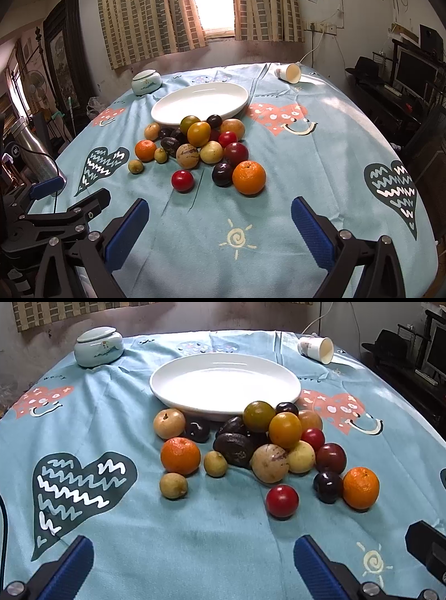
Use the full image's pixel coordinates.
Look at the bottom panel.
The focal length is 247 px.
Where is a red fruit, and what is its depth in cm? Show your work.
Position in the image: (281, 501)
Opposite edges: (281, 484), (281, 520)
Size in pixels = 520 - 484 = 36 px
Real size ≈ 3.4 cm
Depth = focal length · real size / size in pixels = 247 · 3.4 / 36 = 23.3 cm
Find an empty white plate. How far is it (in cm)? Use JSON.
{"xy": [225, 382], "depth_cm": 43.4}
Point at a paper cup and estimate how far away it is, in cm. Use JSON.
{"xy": [315, 349], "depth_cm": 51.0}
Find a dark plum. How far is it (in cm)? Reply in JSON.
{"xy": [327, 487], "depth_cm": 22.8}
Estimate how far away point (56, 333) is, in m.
1.06
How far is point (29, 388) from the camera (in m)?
1.24
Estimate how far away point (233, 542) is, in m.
0.21
